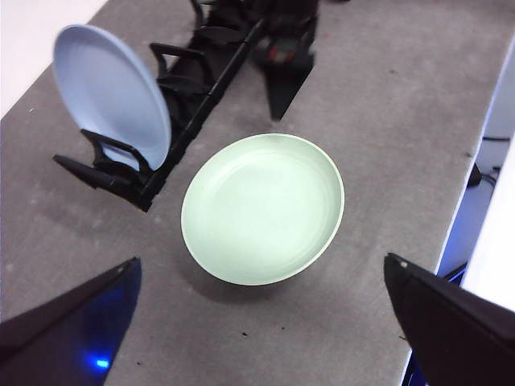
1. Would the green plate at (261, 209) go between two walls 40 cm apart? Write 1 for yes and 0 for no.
1
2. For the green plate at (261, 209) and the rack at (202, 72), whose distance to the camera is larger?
the rack
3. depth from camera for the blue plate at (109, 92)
0.489 m
